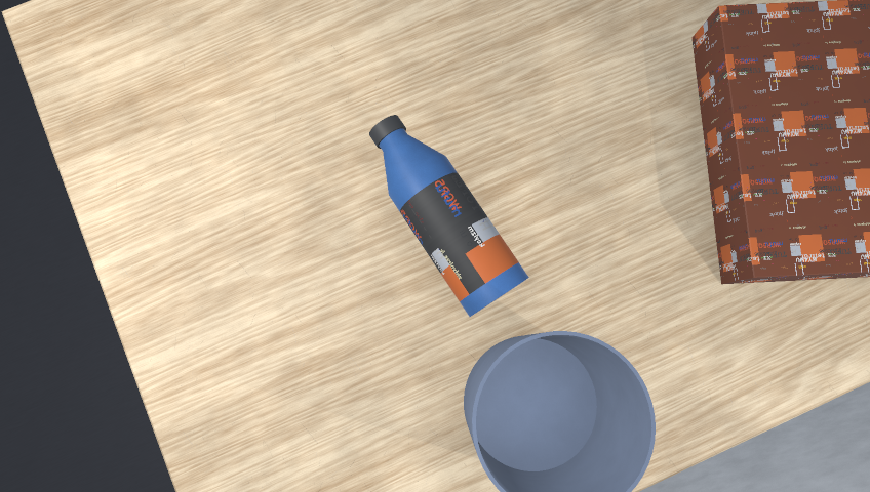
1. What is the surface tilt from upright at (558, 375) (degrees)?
about 90 degrees
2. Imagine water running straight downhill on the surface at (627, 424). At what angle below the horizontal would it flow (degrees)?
about 90 degrees
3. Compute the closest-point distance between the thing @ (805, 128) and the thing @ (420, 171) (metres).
about 0.174 meters
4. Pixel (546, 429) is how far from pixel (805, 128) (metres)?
about 0.328 meters
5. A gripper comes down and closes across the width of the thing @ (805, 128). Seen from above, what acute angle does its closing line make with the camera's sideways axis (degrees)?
about 4 degrees
